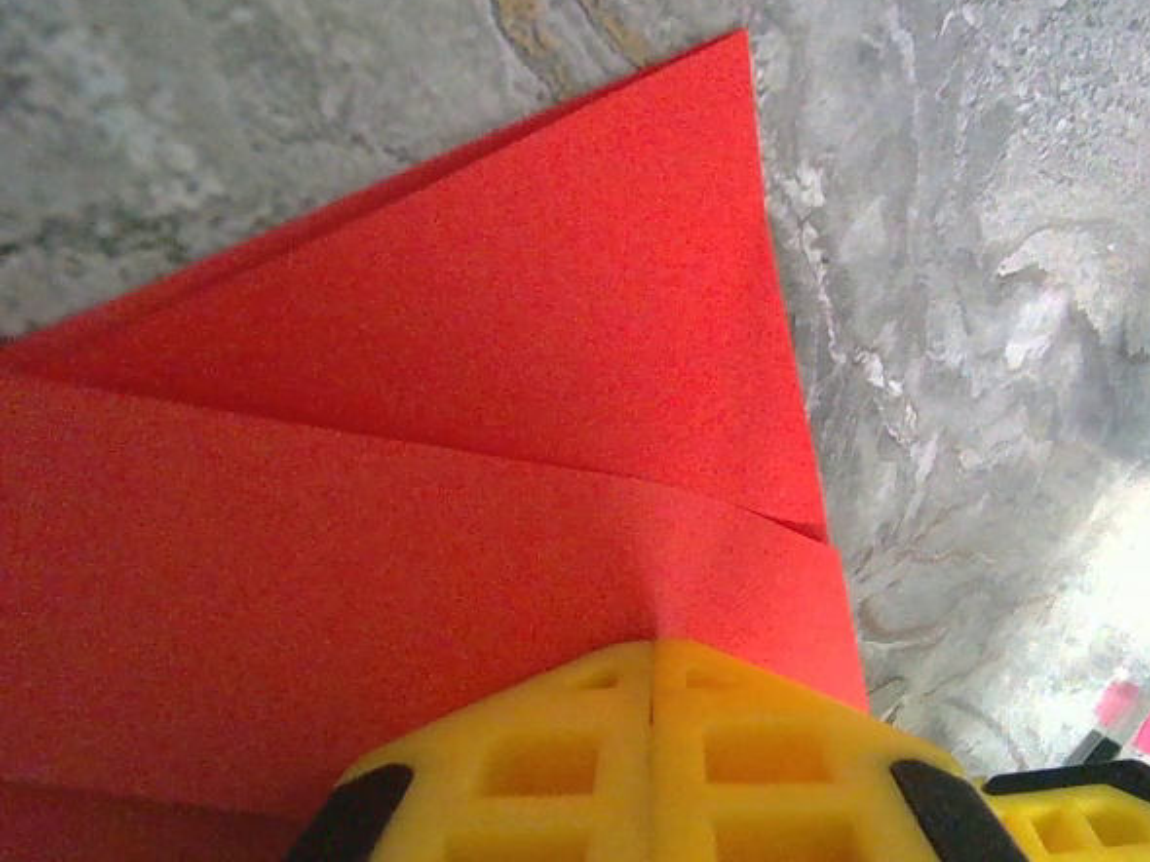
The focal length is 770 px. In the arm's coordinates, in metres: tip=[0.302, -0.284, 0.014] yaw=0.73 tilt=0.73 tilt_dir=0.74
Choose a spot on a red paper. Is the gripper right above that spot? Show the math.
Red paper: pixel (460, 433)
Spot straight below the gripper: (636, 676)
Gap right in the image: about -0.018 m
Gap up in the image: about 0.039 m
Image right, in the arm's axes = (cos(yaw), sin(yaw)) = (cos(0.73), sin(0.73)) = (0.745, 0.667)
Image up, in the arm's axes = (-sin(yaw), cos(yaw)) = (-0.667, 0.745)
Move = gap right * image right + gap up * image up = -0.018 * (0.745, 0.667) + 0.039 * (-0.667, 0.745) = (-0.039, 0.017) m
Target = tip + move = (0.302, -0.284) + (-0.039, 0.017) = (0.263, -0.267) m
Length of the move = sqrt((-0.039)^2 + 0.017^2) = 0.043 m
Lined up (within 0.02 m)? 0.043 >= 0.02, so no
